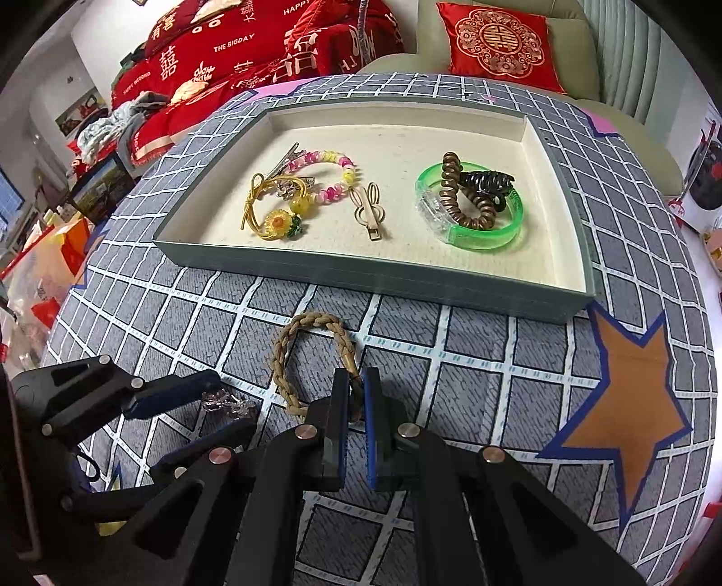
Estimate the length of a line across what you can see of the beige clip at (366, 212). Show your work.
Physical size ≈ 2.0 cm
Endpoints: (354, 216), (383, 209)
Size in the image = √((383 - 354)² + (216 - 209)²) = 30 px
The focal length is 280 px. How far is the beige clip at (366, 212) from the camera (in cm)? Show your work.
Distance from the camera = focal length × physical size / size in the image = 280 × 2.0 / 30 = 18.7 cm
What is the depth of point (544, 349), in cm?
12.4
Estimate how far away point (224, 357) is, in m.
0.154
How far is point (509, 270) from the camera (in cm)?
14.8
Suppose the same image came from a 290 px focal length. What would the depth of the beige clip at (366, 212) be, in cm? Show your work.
Distance from the camera = focal length × physical size / size in the image = 290 × 2.0 / 30 = 19.3 cm
